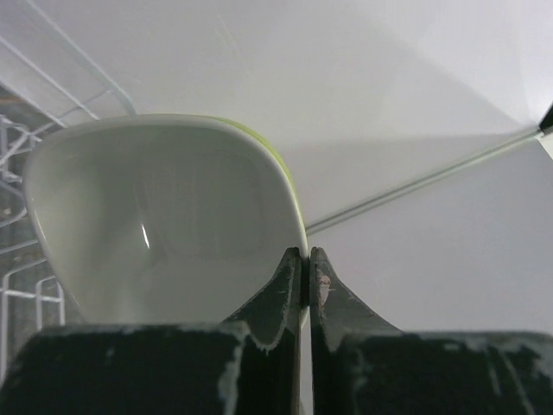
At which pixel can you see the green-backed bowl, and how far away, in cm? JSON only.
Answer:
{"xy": [162, 216], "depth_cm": 17.2}

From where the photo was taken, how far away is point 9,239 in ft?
1.129

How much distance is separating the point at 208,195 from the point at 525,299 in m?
1.042

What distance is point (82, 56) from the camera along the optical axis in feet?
1.464

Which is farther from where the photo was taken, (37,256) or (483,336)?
(37,256)

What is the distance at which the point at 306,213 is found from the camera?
1.050m

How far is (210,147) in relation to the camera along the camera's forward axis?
15.2 cm

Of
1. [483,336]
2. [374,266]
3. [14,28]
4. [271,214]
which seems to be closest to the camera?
[483,336]

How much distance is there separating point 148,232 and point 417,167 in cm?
96.5

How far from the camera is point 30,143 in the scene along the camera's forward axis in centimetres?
41.9

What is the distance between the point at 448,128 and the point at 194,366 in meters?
0.969

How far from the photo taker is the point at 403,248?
104.7 centimetres

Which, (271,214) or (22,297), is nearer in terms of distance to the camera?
(271,214)

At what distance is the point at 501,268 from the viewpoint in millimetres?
956

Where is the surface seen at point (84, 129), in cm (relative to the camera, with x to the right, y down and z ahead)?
(-7.1, -2.9, 14.5)

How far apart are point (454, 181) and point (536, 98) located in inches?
11.68

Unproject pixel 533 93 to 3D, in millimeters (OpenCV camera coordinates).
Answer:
(633, -281, 860)

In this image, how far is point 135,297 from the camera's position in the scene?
172 mm
